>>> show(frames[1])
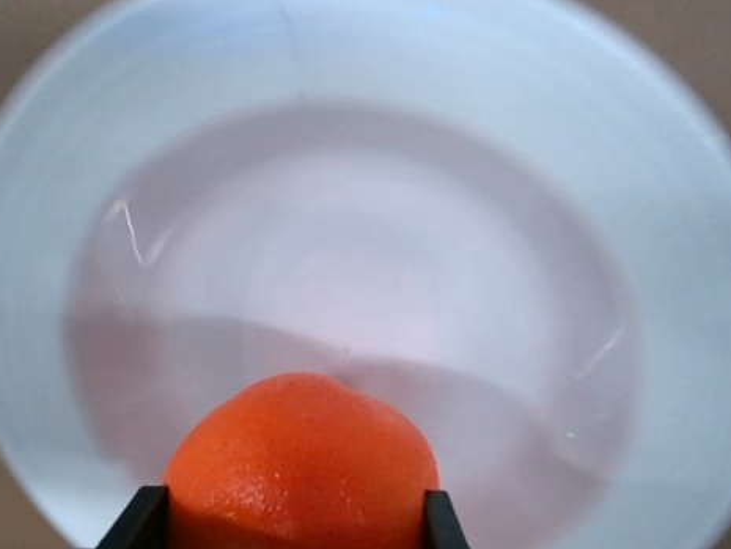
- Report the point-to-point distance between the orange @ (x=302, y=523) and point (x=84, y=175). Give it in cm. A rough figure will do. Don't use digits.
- Eleven centimetres
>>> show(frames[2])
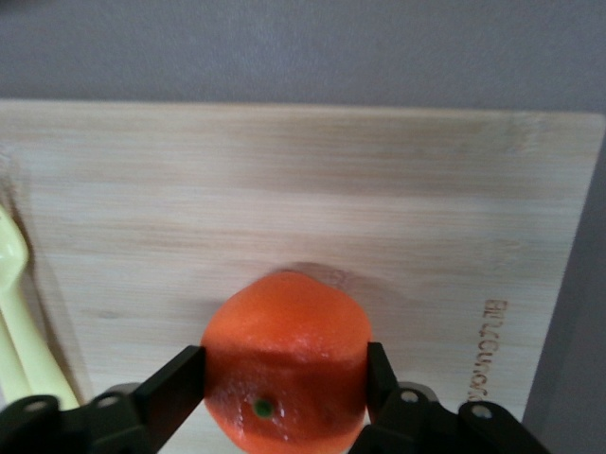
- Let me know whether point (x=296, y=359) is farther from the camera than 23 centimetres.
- No
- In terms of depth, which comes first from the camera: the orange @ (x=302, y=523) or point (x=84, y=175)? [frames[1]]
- The orange @ (x=302, y=523)
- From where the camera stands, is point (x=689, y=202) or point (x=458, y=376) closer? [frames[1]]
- Point (x=689, y=202)
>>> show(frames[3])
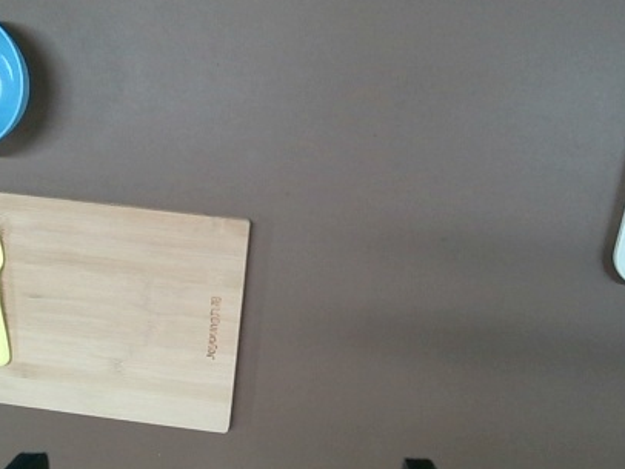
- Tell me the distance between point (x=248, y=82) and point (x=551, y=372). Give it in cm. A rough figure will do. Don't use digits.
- Forty-four centimetres
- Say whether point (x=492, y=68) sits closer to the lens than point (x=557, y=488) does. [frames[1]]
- Yes
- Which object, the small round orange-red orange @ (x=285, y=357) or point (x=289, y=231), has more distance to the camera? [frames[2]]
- Point (x=289, y=231)
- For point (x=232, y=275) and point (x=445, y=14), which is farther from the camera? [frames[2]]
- Point (x=232, y=275)
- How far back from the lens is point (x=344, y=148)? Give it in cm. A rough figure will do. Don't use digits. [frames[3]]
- Sixty-two centimetres
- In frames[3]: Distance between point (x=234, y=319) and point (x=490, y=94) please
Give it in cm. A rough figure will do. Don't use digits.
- Thirty-four centimetres
